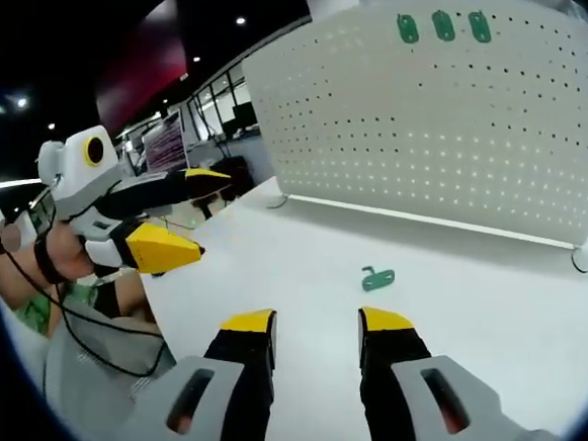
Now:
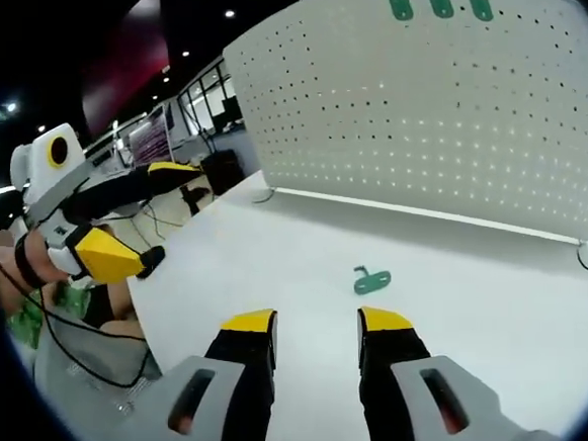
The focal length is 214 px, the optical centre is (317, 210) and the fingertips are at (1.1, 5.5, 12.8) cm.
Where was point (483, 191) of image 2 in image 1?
[481, 199]
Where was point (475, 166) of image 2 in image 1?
[474, 176]
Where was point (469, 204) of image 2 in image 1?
[468, 211]
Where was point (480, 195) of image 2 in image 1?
[478, 203]
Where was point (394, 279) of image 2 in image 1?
[397, 278]
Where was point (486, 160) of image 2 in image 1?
[484, 170]
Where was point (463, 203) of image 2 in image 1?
[462, 210]
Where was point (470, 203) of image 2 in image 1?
[469, 210]
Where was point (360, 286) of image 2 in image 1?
[368, 283]
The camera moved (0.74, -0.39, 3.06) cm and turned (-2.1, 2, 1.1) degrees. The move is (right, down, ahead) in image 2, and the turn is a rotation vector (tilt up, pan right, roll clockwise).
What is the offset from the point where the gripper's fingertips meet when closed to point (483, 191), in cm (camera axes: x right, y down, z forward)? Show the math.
In image 1: (481, 199)
Lens distortion: large, but it mostly cancels out here
Corrected for the turn = (481, 199) rotated by (2.1, -2, -1.1) degrees = (470, 188)
Parallax in x = 470 - 483 = -13 px
Pixels from centre = 470 - 317 = 153 px
Depth = (focal length × move right - pixels from centre × move ahead) / parallax = (214 × 0.74 - 153 × 3.06) / (-13) = (158.36 - 468.18) / (-13) = -309.82 / (-13) = 23.8 cm
Right of the camera ≈ 23.7 cm
Down from the camera ≈ -2.7 cm
From the fingertips = (right, down, depth) - fingertips = (23.7, -2.7, 23.8) - (1.1, 5.5, 12.8) = (22.6, -8.2, 11.0) cm
Is that point where the fingertips would close? no
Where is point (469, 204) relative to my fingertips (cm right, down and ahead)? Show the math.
In image 1: (468, 211)
Lens distortion: too large to triangulate
Depth by eye ≈ 26.1 cm
Right of the camera ≈ 22.6 cm
Down from the camera ≈ -0.9 cm
From the fingertips = (right, down, depth) - fingertips = (22.6, -0.9, 26.1) - (1.1, 5.5, 12.8) = (21.5, -6.4, 13.3) cm
Is that point where the fingertips would close? no
